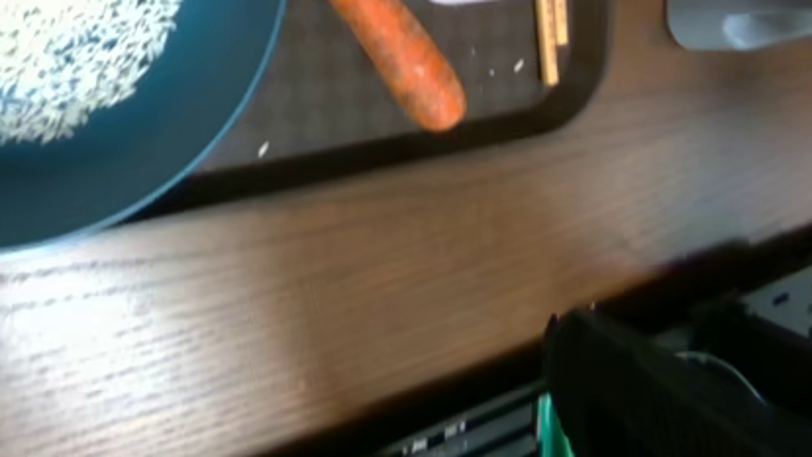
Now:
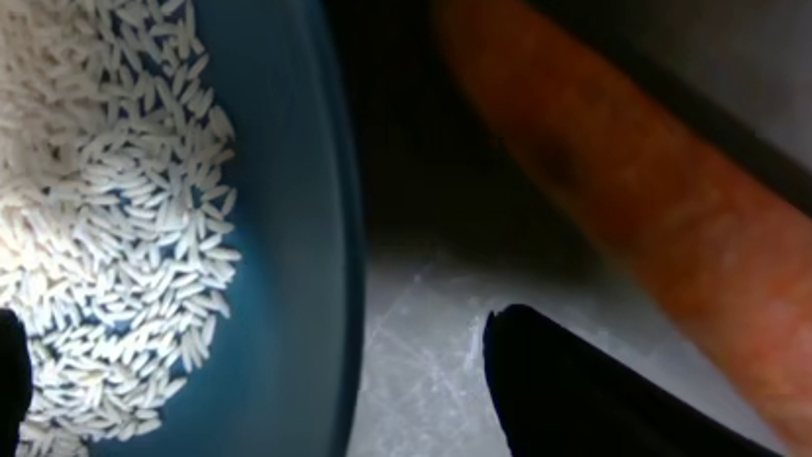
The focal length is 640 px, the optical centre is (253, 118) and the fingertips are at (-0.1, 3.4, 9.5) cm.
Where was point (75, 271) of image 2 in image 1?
[90, 9]
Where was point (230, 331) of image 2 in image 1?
[177, 36]
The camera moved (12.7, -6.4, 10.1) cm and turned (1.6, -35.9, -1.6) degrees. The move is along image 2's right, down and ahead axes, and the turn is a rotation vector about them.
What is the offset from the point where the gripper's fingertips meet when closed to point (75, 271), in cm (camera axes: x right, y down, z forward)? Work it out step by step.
In image 1: (90, 9)
Lens distortion: small
Without the rotation = (90, 9) rotated by (-1.6, 35.9, 1.6) degrees = (509, 25)
Parallax in x = 509 - 75 = 434 px
Pixels from centre = 509 - 253 = 256 px
Depth = (focal length · move right - pixels from centre · move ahead) / parallax = (640 · 12.7 - 256 · 10.1) / 434 = (8128 - 2585.6) / 434 = 5542.4 / 434 = 12.8 cm
Right of the camera = (x - centre x) · depth / focal length = (75 - 253) · 12.8 / 640 = -3.6 cm
Down from the camera = (y - centre y) · depth / focal length = (271 - 118) · 12.8 / 640 = 3.1 cm
From the fingertips = (right, down, depth) - fingertips = (-3.6, 3.1, 12.8) - (-0.1, 3.4, 9.5) = (-3.5, -0.3, 3.3) cm
Would the fingertips close on that exact spot? no
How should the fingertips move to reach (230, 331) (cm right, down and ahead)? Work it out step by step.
In image 1: (177, 36)
Lens distortion: small
Without the rotation = (177, 36) rotated by (-1.6, 35.9, 1.6) degrees = (612, 49)
Parallax in x = 612 - 230 = 382 px
Pixels from centre = 612 - 253 = 359 px
Depth = (focal length · move right - pixels from centre · move ahead) / parallax = (640 · 12.7 - 359 · 10.1) / 382 = (8128 - 3625.9) / 382 = 4502.1 / 382 = 11.8 cm
Right of the camera = (x - centre x) · depth / focal length = (230 - 253) · 11.8 / 640 = -0.4 cm
Down from the camera = (y - centre y) · depth / focal length = (331 - 118) · 11.8 / 640 = 3.9 cm
From the fingertips = (right, down, depth) - fingertips = (-0.4, 3.9, 11.8) - (-0.1, 3.4, 9.5) = (-0.3, 0.5, 2.3) cm
Would the fingertips close on that exact spot? no
